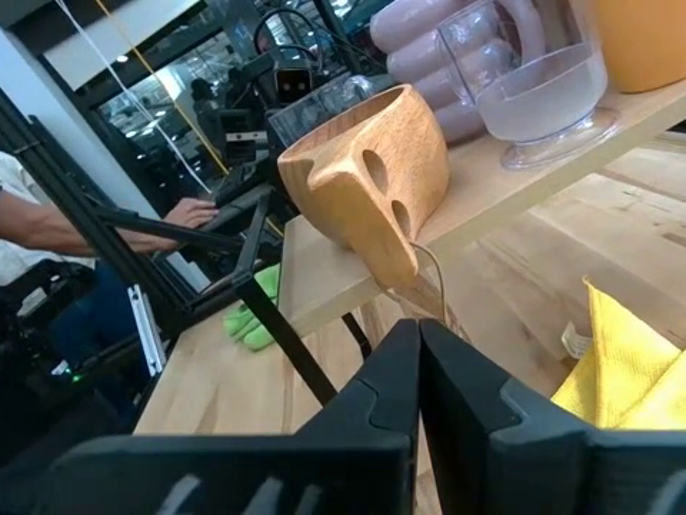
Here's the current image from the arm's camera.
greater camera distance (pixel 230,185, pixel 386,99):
Pixel 230,185
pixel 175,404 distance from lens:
58 centimeters
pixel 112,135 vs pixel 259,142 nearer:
Pixel 259,142
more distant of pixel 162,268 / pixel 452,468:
Pixel 162,268
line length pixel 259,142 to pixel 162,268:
36 centimeters
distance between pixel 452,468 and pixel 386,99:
24 centimeters
